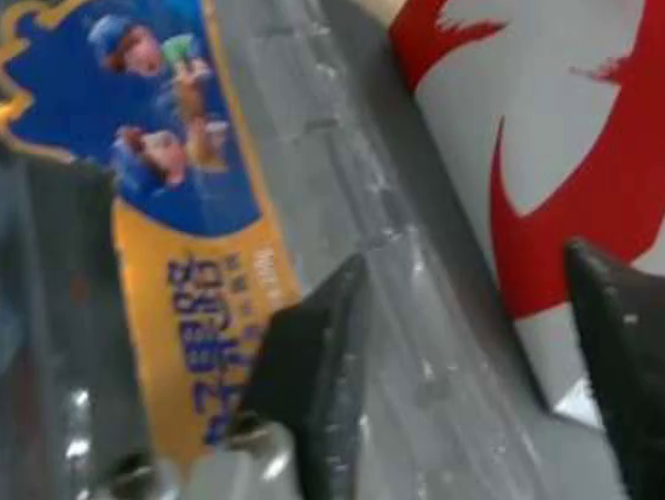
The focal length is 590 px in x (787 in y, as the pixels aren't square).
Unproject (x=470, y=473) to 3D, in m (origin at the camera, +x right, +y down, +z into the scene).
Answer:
(0.054, 0.067, 0.228)

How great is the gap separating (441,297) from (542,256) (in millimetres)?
77

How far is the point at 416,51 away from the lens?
445 millimetres

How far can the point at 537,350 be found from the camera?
314mm

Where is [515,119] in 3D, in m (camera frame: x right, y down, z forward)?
(0.112, -0.060, 0.352)

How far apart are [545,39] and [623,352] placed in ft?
0.937

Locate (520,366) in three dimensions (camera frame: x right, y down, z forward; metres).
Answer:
(0.101, 0.047, 0.308)

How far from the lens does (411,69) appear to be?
0.445 meters

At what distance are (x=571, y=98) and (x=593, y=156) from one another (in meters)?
0.032

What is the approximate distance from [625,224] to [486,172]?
0.325 feet

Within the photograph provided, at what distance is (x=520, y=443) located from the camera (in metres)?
0.259

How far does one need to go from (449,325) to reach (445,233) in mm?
72

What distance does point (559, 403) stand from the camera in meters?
0.297

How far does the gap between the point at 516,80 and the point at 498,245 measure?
79 millimetres

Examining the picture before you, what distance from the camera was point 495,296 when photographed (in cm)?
33.8

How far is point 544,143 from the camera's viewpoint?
33.2 centimetres

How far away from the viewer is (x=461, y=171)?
38.8 centimetres

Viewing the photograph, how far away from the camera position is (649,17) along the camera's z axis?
288 mm
